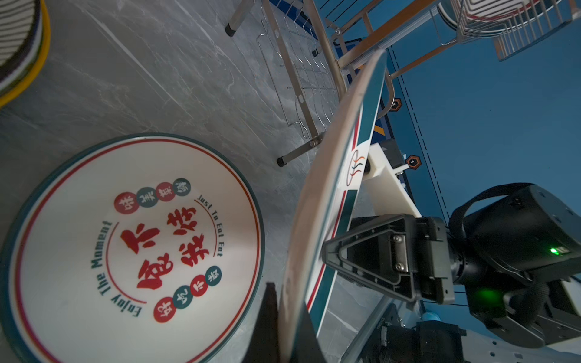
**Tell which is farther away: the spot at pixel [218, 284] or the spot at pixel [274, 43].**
The spot at pixel [274, 43] is more distant.

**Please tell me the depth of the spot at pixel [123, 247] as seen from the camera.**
Estimated at 16.9 cm.

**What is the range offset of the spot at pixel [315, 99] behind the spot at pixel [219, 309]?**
Something like 31.9 cm.

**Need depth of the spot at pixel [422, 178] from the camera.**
About 66.6 cm from the camera.

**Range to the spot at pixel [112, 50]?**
Close to 21.3 cm.

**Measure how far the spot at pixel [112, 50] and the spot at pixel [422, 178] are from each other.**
Just about 78.9 cm.

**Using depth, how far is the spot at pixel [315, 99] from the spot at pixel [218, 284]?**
Close to 45.1 cm.

